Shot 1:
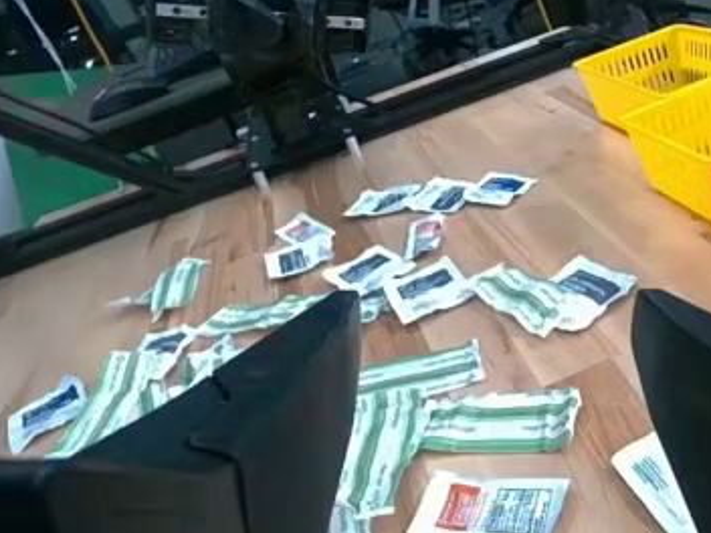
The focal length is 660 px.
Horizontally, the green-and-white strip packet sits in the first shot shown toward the right.
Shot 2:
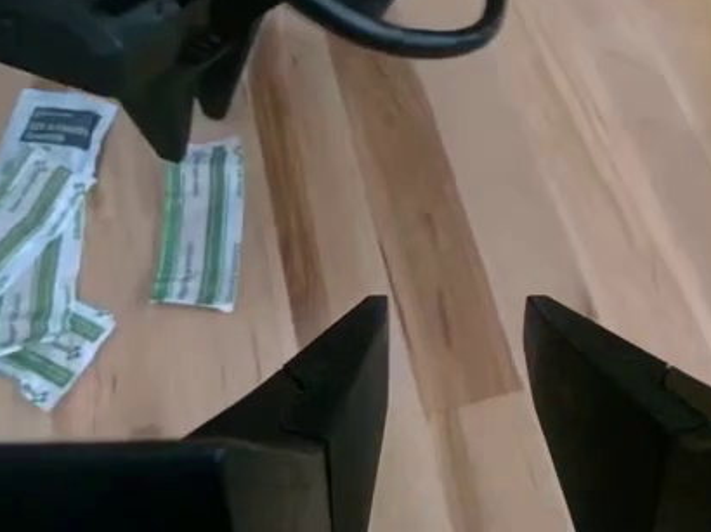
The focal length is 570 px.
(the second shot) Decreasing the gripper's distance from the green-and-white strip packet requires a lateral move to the left.
